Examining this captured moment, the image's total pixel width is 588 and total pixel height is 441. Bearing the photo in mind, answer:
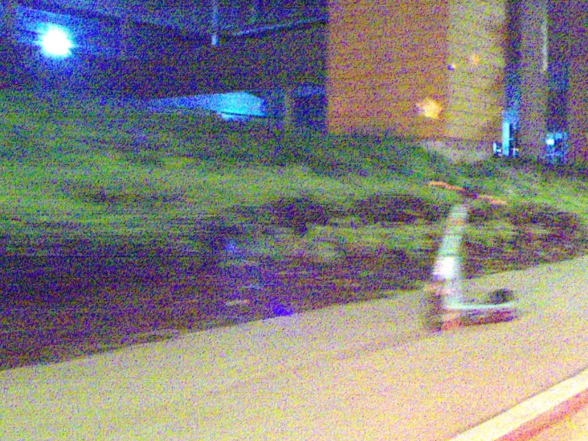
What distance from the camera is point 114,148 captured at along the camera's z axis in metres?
9.44

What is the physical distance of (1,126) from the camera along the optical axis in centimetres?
825

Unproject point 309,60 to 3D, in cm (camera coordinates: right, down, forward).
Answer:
(74, -786, 3653)

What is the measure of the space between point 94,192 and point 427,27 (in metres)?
12.1

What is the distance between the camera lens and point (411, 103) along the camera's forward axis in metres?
17.3

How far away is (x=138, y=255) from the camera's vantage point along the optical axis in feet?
21.9

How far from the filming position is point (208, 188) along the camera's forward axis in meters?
7.34

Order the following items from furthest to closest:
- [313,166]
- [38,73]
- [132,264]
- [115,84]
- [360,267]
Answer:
[115,84] → [38,73] → [313,166] → [360,267] → [132,264]

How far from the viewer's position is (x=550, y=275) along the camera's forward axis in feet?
33.0

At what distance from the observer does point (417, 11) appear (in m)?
17.1

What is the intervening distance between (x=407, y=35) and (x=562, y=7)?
48.1 ft

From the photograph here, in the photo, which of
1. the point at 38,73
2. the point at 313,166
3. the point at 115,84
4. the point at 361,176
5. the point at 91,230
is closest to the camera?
the point at 91,230

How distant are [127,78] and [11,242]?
1670 inches

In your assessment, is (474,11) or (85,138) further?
(474,11)

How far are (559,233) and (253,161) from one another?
554 centimetres

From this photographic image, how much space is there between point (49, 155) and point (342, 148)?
6.46m

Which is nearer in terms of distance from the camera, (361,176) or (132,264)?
(132,264)

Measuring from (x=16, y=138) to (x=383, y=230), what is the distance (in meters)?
4.90

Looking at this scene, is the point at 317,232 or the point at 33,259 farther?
the point at 317,232

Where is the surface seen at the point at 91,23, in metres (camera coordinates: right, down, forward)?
(-16.57, -15.69, 55.82)

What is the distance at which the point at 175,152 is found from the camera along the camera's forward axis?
410 inches

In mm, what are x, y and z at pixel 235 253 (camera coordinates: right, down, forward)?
(-626, 339, 7513)

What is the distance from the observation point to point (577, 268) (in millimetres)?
10815
